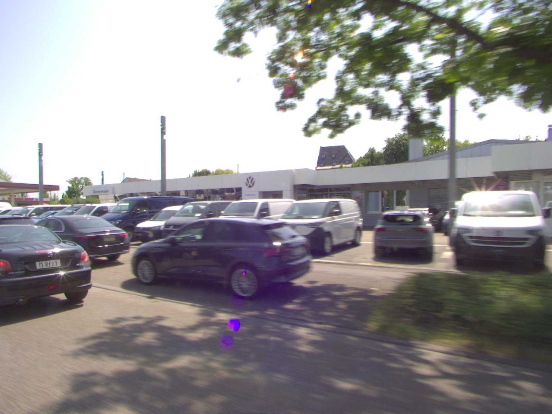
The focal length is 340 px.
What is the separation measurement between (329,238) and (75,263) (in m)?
8.43

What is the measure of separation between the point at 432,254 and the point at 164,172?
16.9 meters

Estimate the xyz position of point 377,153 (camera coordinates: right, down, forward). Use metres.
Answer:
(19.72, -10.11, 67.68)

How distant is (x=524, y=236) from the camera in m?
8.26

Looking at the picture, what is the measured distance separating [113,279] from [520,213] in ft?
34.2

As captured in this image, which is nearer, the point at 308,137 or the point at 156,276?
the point at 156,276

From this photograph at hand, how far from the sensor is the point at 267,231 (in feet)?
20.6

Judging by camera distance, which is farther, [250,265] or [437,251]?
[437,251]

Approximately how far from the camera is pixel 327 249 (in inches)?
455

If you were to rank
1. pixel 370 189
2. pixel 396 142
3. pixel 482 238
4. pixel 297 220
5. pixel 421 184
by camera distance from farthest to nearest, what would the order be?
pixel 396 142 → pixel 370 189 → pixel 421 184 → pixel 297 220 → pixel 482 238

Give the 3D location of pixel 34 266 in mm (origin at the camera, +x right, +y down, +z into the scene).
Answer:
(-3370, 802, 4523)

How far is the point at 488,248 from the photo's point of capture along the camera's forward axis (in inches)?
335

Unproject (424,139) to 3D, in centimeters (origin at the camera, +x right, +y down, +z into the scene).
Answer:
(349, -153, 827)

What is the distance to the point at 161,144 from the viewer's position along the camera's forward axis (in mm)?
21913

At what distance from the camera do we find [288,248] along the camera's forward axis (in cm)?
616

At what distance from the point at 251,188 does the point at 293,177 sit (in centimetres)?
357

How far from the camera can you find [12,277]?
431cm

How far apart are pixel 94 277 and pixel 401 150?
224 feet

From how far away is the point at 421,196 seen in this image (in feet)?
79.5

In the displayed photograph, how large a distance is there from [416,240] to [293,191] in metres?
16.1

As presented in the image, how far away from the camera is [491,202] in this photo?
34.3 ft

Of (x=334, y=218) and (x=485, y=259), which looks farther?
(x=334, y=218)

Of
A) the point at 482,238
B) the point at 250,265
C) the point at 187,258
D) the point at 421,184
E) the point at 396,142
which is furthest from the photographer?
the point at 396,142
